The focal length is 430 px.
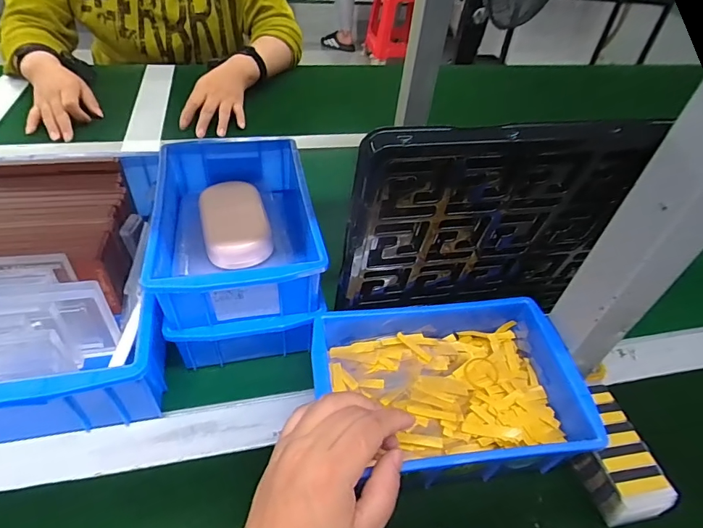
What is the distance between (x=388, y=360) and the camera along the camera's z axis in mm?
365

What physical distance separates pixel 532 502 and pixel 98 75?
0.884m

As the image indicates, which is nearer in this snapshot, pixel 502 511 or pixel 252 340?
pixel 502 511

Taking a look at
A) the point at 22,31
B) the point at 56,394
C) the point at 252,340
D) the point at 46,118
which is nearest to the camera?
the point at 56,394

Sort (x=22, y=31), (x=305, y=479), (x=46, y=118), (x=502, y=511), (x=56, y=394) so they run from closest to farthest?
(x=305, y=479) → (x=56, y=394) → (x=502, y=511) → (x=46, y=118) → (x=22, y=31)

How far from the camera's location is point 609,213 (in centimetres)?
30.5

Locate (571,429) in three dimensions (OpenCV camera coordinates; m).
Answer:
(0.166, 0.125, 0.327)

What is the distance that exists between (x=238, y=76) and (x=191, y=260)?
0.454m

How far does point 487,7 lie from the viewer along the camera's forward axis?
3.366 feet

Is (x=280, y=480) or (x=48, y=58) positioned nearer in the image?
(x=280, y=480)

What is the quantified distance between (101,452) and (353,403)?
0.201 m

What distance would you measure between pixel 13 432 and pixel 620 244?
46.2 cm

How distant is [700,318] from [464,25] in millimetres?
865

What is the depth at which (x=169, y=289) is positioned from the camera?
11.86 inches

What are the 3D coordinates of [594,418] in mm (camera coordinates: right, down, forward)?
(172, 110, 308)

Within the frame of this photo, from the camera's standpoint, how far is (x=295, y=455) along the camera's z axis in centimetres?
25.1

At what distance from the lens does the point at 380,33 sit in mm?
2462

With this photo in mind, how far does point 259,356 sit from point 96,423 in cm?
13.6

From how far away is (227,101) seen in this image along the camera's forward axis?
2.272 feet

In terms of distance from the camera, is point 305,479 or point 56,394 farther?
point 56,394

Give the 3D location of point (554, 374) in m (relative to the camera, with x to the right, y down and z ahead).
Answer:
(0.162, 0.088, 0.347)

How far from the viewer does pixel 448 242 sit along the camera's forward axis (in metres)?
0.318

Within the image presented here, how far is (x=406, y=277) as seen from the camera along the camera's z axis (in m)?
0.347
